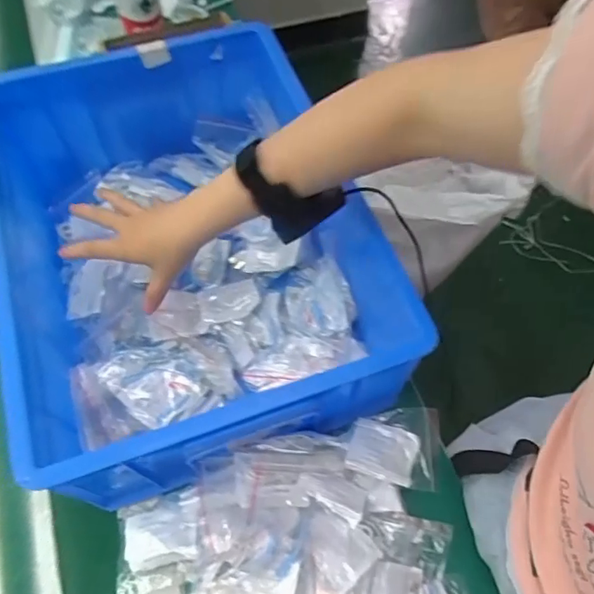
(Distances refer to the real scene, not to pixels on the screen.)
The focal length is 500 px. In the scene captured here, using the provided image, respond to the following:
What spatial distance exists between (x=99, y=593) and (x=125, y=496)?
56.3cm

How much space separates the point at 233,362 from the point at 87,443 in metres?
0.166

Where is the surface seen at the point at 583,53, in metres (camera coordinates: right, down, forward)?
(0.111, -0.094, 0.200)

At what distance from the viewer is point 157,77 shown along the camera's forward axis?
2.082 feet

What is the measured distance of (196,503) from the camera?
0.465 meters

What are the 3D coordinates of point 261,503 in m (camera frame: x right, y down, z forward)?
(-0.033, 0.195, 0.459)

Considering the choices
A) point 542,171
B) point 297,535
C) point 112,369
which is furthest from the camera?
point 112,369

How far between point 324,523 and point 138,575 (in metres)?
0.181

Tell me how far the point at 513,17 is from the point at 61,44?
2155 millimetres

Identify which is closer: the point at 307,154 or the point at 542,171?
the point at 542,171

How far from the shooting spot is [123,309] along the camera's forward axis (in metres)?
0.576

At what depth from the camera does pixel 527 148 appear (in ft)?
0.779

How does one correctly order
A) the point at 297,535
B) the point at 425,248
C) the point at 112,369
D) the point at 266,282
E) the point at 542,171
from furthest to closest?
the point at 425,248 > the point at 266,282 > the point at 112,369 > the point at 297,535 > the point at 542,171

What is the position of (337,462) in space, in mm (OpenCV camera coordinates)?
(41, 169, 496)

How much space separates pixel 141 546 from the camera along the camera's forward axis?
46.8 cm

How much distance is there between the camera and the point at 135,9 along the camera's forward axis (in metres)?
0.750

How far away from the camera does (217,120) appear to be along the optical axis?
0.695 meters

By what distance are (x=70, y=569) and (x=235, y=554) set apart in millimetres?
650

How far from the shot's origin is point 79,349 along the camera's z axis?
575 mm

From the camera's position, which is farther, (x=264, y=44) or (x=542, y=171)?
(x=264, y=44)

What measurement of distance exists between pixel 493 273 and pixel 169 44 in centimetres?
54.3

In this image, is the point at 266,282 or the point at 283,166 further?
the point at 266,282

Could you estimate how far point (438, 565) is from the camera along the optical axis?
46.3 centimetres
